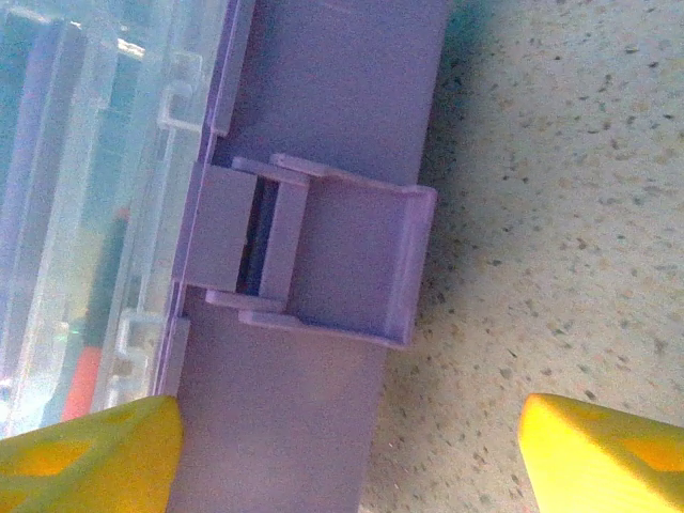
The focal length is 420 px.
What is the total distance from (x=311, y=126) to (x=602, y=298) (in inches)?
3.87

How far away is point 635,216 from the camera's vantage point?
0.385ft

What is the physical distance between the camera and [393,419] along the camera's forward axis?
18.1 centimetres

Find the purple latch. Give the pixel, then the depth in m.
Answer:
(311, 251), 0.120 m

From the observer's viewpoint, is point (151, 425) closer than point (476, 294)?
Yes

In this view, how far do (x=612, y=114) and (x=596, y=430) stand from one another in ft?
0.330

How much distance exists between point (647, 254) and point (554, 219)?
0.097ft

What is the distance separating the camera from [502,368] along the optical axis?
142 mm

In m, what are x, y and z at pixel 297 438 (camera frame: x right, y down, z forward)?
(-0.013, 0.052, 0.121)

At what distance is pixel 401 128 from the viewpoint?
0.435 ft

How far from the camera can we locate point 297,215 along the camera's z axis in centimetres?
11.4

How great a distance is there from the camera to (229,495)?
115 millimetres

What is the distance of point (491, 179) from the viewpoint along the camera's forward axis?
16.0 cm

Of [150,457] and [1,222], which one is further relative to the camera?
[1,222]

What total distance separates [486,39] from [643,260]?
112 millimetres

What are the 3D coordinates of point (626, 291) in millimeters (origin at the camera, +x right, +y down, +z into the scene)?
(79, 9, 116)

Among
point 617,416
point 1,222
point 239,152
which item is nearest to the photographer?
point 617,416

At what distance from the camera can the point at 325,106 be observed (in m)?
0.123
